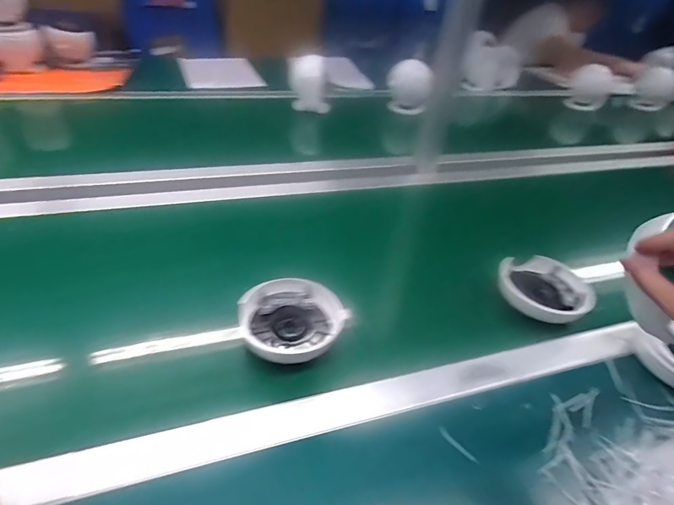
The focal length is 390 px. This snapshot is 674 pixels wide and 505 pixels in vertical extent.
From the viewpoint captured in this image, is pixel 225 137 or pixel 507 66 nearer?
pixel 225 137

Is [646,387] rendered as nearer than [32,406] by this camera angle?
No

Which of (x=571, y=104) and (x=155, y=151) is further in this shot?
(x=571, y=104)

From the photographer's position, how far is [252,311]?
18.67 inches

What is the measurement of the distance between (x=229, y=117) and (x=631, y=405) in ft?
3.671

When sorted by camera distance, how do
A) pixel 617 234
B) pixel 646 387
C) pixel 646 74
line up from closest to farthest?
pixel 646 387, pixel 617 234, pixel 646 74

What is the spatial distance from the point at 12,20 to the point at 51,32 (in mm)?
82

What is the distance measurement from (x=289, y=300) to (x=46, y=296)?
834 millimetres

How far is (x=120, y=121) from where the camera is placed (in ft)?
3.794

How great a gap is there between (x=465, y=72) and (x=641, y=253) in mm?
1319

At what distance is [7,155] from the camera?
3.534ft

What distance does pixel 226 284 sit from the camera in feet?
3.738

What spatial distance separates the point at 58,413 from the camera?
1.427 feet

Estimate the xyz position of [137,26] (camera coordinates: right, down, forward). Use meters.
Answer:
(-1.162, -1.321, 2.295)

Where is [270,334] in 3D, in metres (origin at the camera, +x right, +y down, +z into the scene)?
(-0.080, 0.097, 0.467)

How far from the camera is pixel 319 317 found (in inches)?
19.40

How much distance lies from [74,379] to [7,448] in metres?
0.082

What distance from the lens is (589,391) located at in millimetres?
455

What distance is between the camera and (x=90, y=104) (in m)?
1.116

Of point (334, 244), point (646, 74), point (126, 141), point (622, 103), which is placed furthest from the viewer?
point (646, 74)

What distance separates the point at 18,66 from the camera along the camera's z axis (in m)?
1.049

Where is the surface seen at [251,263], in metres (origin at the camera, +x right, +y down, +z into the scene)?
(-0.248, 0.033, 1.140)

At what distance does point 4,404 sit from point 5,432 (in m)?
0.028
